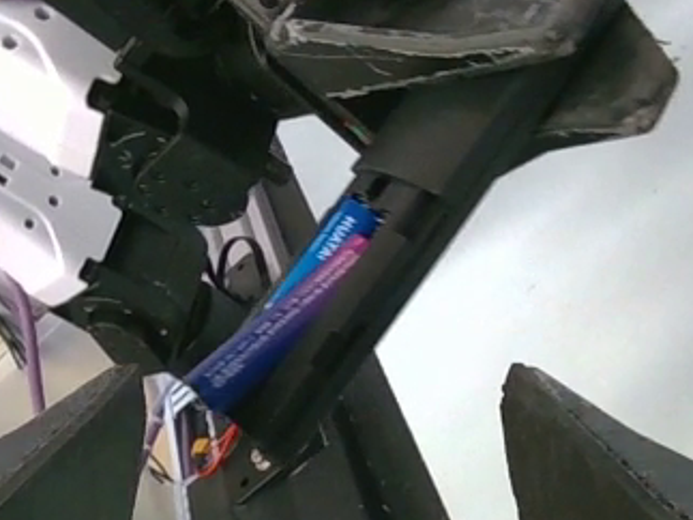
est. distance the surface at (342,467) to the surface at (687,67): 286 mm
Euclidean distance the remote control @ (432,170) to the surface at (288,233): 492 mm
d(the surface at (458,252), the surface at (237,407)): 354 mm
